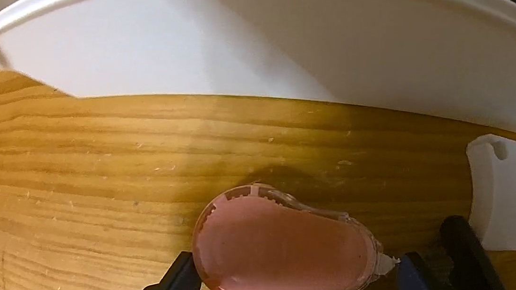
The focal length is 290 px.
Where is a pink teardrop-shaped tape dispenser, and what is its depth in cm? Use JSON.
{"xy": [286, 250], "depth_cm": 10.2}
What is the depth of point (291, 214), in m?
0.105
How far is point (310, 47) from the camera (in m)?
0.079
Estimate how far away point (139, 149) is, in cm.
12.3
